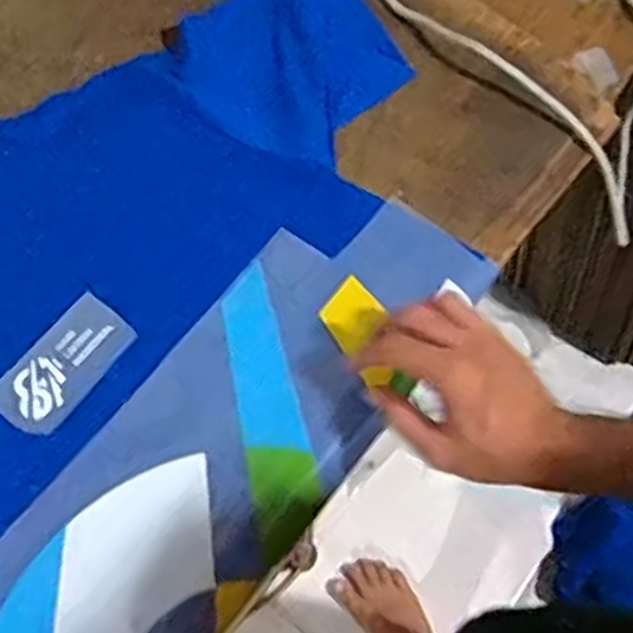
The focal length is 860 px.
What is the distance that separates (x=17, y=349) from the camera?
0.645m

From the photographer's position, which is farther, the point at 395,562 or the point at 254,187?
the point at 395,562

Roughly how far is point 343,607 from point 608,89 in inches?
34.98

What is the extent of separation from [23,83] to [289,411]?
38.9 cm

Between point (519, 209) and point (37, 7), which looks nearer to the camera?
point (519, 209)

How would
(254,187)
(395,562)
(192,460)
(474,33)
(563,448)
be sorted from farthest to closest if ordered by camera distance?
1. (395,562)
2. (474,33)
3. (254,187)
4. (192,460)
5. (563,448)

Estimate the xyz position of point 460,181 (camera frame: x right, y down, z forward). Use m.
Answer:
(0.116, -0.109, 0.689)

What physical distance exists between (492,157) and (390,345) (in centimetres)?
22.7

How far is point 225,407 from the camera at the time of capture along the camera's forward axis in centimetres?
62.0

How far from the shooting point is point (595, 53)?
731 mm

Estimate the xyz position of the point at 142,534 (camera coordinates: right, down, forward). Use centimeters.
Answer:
(-12.0, 14.9, 59.4)

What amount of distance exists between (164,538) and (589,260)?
33.73 inches

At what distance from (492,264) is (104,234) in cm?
30.5

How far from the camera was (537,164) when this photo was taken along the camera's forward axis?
2.303 feet

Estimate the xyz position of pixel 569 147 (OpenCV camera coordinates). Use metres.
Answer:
(0.208, -0.139, 0.701)

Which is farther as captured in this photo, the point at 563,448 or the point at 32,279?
the point at 32,279

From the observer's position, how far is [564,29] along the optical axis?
29.26 inches

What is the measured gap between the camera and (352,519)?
1402 mm

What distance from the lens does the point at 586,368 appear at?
1.462 m

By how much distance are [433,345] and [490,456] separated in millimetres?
77

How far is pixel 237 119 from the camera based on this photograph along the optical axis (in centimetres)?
70.1

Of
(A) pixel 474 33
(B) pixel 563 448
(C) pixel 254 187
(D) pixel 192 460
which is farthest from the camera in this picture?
(A) pixel 474 33

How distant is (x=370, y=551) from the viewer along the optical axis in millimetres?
1390
